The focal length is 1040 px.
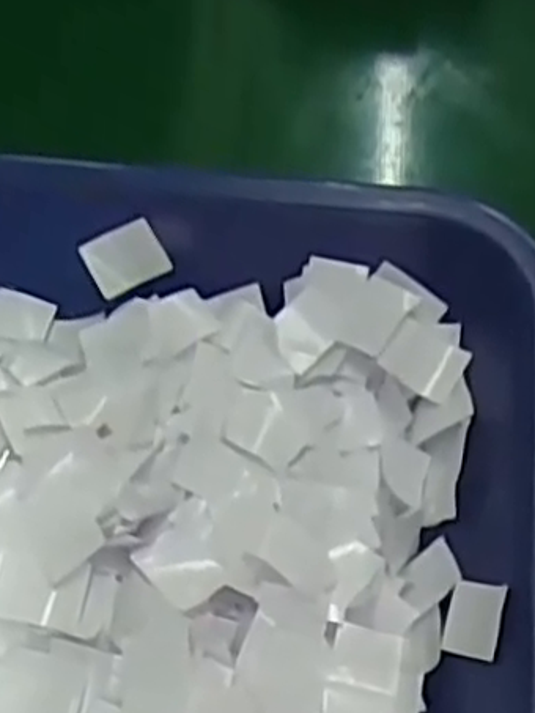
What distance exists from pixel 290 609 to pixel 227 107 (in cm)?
36.0

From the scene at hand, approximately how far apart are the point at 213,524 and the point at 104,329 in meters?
0.07

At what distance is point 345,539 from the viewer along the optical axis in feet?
0.76

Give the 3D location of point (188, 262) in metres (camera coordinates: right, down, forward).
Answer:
(-0.021, -0.024, 0.271)

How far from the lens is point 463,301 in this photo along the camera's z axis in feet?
0.85

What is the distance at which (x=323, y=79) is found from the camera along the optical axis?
484mm

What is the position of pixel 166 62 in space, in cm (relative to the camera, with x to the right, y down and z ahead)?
(-5.0, -14.3, 52.2)

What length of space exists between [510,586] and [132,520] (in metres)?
0.08

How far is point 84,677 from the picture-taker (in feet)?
0.70

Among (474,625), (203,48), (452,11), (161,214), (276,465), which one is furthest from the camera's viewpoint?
(203,48)

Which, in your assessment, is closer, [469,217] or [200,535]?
[200,535]

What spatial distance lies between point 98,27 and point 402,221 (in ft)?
1.03

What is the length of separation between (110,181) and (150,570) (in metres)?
0.10

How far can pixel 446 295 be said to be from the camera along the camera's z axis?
26.2cm

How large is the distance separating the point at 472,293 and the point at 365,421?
4.1 centimetres

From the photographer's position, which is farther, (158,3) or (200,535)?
(158,3)

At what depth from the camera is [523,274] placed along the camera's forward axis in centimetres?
25.0

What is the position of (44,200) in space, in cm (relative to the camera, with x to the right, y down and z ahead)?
(-5.7, -4.0, 27.1)

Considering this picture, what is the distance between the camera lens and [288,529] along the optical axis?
23.1 cm

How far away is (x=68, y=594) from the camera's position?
22.2 cm

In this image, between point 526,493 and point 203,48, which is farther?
point 203,48

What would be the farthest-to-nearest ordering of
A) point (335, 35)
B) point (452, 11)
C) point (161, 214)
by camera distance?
point (335, 35), point (452, 11), point (161, 214)

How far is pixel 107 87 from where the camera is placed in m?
0.55
